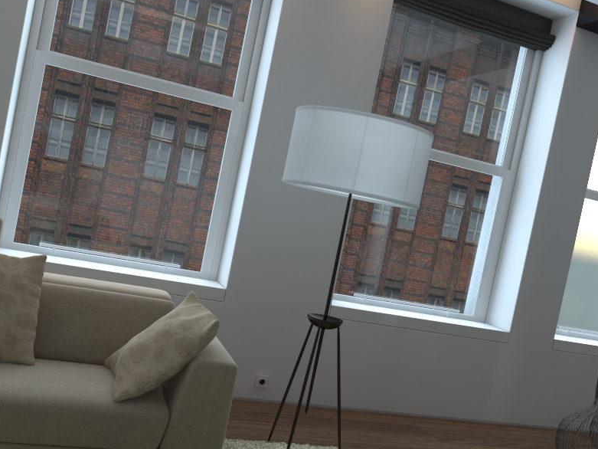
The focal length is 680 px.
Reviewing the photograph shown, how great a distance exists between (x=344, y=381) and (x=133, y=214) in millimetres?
1724

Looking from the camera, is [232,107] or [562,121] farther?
[562,121]

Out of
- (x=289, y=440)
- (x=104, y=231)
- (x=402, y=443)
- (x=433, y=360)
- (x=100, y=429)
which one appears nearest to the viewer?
(x=100, y=429)

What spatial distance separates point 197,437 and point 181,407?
0.46ft

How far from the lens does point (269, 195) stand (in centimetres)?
420

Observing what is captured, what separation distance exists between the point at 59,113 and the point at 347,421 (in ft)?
8.39

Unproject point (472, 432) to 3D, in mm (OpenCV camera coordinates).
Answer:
(1165, 1401, 4479)

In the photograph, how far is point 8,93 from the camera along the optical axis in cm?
374

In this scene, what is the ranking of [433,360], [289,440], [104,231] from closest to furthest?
[289,440] < [104,231] < [433,360]

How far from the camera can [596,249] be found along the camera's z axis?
5.36 m

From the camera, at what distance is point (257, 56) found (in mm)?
4440

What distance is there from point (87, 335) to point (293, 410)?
1633mm

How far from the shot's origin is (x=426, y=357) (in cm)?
461

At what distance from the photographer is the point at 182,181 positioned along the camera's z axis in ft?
14.3

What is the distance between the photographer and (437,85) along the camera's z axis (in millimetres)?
4873

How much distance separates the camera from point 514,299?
4.81 m

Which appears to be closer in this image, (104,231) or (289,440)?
(289,440)

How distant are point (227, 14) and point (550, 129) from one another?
238cm

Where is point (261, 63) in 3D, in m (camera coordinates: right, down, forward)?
(-0.24, -1.02, 4.38)

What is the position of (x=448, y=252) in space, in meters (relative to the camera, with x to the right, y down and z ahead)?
(1.10, 0.21, 4.97)

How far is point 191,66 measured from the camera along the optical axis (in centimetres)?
437

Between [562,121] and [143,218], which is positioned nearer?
[143,218]

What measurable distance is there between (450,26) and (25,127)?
9.58ft
